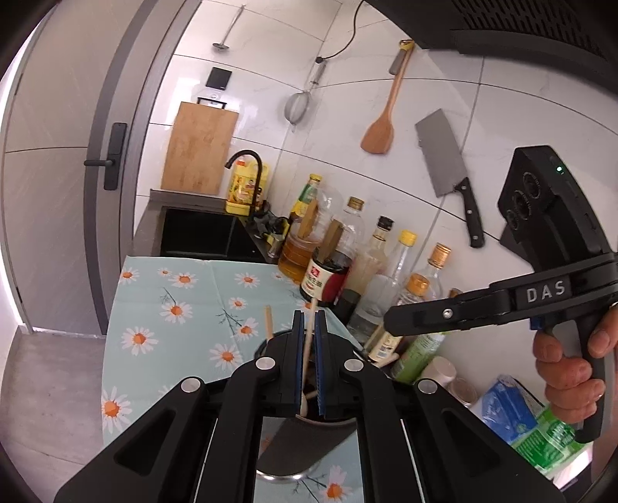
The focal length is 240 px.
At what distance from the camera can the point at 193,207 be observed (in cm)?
87.3

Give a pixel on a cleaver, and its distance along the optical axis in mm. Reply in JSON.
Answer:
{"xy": [448, 163], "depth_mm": 375}

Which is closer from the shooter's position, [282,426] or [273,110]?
[282,426]

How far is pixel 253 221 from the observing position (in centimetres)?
94.8

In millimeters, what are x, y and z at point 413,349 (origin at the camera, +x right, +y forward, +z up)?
(182, 374, -161)

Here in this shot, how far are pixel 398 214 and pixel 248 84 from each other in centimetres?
80.5

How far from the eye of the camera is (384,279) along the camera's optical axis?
456 millimetres

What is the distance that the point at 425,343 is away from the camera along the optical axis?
0.358 meters

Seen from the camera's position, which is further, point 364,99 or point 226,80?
point 226,80

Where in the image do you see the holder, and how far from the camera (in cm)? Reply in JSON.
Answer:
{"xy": [293, 437], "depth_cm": 13.5}

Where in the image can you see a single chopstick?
(309,348)

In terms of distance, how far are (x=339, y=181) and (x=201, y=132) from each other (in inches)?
23.19

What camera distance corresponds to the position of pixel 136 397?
20.5 cm

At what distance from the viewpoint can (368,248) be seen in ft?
1.582

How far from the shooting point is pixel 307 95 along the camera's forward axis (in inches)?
30.69

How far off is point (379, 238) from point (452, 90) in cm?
38.2

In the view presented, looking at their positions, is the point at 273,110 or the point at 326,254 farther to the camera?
the point at 273,110

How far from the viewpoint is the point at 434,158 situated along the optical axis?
1.315ft

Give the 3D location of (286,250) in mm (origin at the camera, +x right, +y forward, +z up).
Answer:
(-64, 636, 21)

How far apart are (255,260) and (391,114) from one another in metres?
0.593
